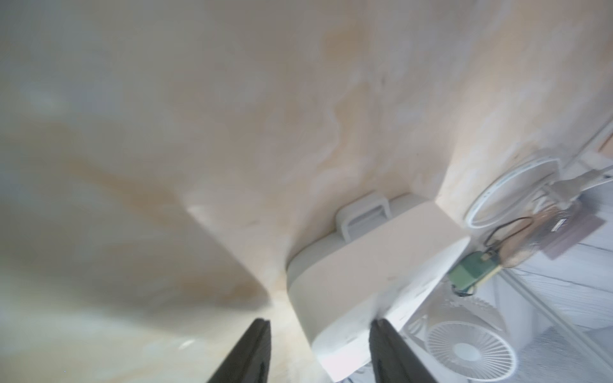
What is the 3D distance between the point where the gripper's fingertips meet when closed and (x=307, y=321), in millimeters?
28

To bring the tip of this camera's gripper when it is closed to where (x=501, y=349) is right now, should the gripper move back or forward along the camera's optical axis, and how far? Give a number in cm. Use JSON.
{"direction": "forward", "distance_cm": 20.2}

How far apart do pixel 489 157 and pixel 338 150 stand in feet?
0.335

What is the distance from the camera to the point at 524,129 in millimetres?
111

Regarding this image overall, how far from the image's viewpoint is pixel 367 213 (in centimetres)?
8.0

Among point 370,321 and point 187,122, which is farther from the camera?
point 370,321

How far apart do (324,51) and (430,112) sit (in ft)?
0.145

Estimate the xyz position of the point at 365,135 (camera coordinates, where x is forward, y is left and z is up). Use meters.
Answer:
(0.059, -0.015, 0.016)

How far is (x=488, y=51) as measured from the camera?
6.3cm

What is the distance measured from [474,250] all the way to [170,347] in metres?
0.343

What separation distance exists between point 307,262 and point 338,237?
14mm

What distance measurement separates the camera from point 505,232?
31.1 cm

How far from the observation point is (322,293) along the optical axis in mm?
70

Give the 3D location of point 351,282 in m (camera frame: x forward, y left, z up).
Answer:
(0.071, -0.014, -0.026)

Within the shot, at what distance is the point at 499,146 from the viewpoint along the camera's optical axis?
0.357ft

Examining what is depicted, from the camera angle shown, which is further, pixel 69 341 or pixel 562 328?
pixel 562 328

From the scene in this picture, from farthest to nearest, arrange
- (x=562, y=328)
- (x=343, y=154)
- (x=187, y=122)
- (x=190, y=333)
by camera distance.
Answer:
(x=562, y=328), (x=190, y=333), (x=343, y=154), (x=187, y=122)

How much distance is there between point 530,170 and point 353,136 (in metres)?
0.192

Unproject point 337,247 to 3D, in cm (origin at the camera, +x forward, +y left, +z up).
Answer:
(7.6, -1.0, -1.7)

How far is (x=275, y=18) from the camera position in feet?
0.111

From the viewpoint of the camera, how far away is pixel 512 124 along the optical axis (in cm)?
10.1

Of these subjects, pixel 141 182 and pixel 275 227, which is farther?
pixel 275 227

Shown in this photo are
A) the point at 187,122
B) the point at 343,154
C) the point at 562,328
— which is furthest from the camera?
the point at 562,328

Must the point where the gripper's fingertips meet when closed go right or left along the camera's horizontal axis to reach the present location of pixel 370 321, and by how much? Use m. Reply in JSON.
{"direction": "right", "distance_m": 0.024}

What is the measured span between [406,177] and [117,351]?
0.113 metres

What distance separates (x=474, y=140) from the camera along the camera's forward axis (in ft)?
0.300

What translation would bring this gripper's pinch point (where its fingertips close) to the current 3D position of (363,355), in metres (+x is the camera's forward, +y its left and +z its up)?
(0.022, -0.029, -0.031)
